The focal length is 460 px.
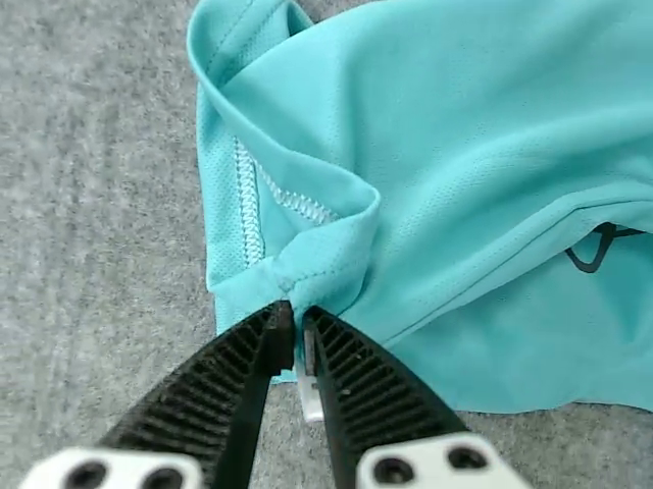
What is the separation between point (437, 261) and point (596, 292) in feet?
0.20

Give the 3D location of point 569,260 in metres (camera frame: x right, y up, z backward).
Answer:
(0.090, -0.007, -0.165)

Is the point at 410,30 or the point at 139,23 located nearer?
the point at 410,30

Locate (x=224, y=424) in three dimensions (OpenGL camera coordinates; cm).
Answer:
(-1.6, -3.4, -8.6)

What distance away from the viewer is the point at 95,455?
74mm

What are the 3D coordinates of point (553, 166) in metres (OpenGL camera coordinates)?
(0.076, 0.024, -0.149)

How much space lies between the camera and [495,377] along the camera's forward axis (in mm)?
168

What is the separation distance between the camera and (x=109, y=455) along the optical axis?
0.243 feet

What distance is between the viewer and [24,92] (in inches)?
6.60

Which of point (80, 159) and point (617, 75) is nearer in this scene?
point (617, 75)

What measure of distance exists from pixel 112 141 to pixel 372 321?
114 mm

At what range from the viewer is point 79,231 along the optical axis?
174 millimetres

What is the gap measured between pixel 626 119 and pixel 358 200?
3.43 inches

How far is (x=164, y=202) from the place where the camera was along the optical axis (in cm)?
17.3

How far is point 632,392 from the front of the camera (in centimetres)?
17.0

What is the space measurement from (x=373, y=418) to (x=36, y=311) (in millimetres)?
146

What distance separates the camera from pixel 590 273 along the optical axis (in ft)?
0.54

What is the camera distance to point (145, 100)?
0.17 metres

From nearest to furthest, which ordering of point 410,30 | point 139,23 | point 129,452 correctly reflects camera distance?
1. point 129,452
2. point 410,30
3. point 139,23

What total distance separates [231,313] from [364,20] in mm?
106

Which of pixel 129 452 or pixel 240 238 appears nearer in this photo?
pixel 129 452

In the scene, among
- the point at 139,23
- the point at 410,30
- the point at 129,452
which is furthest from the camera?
the point at 139,23

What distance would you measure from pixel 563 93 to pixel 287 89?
0.294 feet
